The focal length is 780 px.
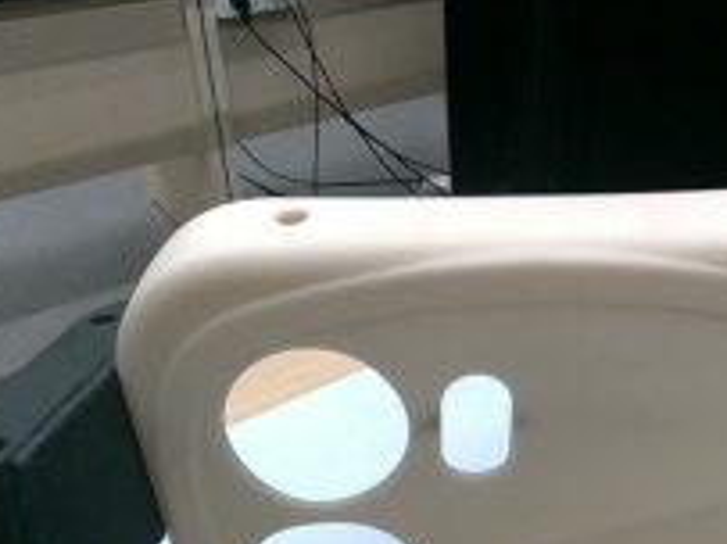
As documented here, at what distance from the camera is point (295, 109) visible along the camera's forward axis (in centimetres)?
175.8

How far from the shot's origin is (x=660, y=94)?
47.63 inches

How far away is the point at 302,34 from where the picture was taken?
5.477 feet

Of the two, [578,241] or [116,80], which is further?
[116,80]

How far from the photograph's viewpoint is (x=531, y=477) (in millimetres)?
80

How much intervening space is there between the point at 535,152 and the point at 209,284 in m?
1.434

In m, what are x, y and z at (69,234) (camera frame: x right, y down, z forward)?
(-0.763, -0.099, 2.131)

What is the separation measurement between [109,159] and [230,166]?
0.252 m

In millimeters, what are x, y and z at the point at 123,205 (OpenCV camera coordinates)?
(-666, -187, 2269)

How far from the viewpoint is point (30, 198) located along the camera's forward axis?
2337 mm

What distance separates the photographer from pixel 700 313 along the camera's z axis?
0.231 ft

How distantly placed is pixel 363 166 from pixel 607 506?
223.7cm

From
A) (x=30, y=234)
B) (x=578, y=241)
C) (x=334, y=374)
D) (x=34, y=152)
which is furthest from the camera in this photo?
(x=30, y=234)

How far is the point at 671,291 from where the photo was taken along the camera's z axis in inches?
2.75

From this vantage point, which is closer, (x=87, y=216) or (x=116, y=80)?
(x=116, y=80)

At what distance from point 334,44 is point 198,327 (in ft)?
5.700

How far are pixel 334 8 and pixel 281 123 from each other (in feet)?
0.901

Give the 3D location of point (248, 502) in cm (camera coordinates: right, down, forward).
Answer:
(-1.2, 2.5, 8.6)

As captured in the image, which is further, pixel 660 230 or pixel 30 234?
pixel 30 234

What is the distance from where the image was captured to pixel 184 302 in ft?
0.247

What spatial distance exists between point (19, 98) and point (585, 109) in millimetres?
1029

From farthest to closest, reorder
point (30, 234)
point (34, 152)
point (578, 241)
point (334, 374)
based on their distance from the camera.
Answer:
point (30, 234), point (34, 152), point (334, 374), point (578, 241)

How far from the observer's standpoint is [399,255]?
2.83 inches
